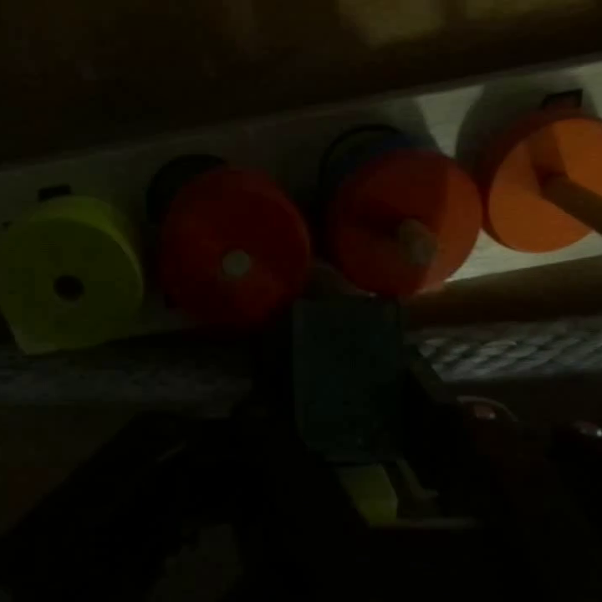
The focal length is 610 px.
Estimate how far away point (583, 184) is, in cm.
15.3
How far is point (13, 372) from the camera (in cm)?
18.0
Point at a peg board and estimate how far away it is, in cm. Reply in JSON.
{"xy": [461, 117], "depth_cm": 15.5}
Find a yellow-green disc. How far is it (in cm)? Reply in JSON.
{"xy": [68, 272], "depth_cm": 14.6}
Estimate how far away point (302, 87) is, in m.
0.160
